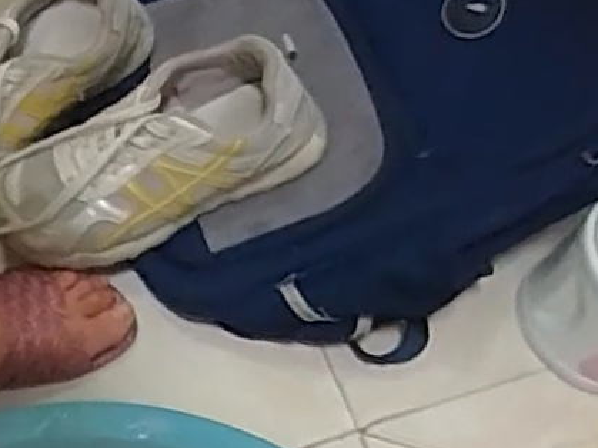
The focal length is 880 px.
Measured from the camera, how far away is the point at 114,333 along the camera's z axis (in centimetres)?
62.6

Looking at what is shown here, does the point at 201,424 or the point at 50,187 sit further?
the point at 50,187

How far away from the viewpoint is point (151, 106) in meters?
0.60

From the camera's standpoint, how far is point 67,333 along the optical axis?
60.1 centimetres

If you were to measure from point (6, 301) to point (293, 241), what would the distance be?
0.21 meters

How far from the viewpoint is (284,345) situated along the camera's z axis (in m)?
0.67

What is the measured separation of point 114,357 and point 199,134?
0.17 m

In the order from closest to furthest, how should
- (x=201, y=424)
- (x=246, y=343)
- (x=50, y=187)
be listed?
(x=201, y=424) < (x=50, y=187) < (x=246, y=343)

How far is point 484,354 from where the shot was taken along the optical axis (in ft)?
2.29

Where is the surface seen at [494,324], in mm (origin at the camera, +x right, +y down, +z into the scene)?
(145, 76, 712)

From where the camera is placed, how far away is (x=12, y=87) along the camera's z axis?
0.60 metres

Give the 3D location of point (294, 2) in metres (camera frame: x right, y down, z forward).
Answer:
(-0.004, -0.180, 0.713)

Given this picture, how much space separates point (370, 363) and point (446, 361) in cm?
5.9

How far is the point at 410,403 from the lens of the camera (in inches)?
26.38

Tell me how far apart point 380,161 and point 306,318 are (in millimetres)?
130

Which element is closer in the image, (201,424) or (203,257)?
(201,424)

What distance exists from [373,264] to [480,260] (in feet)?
0.27

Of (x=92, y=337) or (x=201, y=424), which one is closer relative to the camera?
(x=201, y=424)

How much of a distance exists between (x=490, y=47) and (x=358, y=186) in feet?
0.49

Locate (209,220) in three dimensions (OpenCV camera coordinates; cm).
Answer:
(-6.7, -0.3, 65.5)

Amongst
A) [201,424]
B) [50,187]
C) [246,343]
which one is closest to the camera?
[201,424]

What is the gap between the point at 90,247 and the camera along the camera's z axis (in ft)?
2.00

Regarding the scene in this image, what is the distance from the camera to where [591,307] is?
623 millimetres
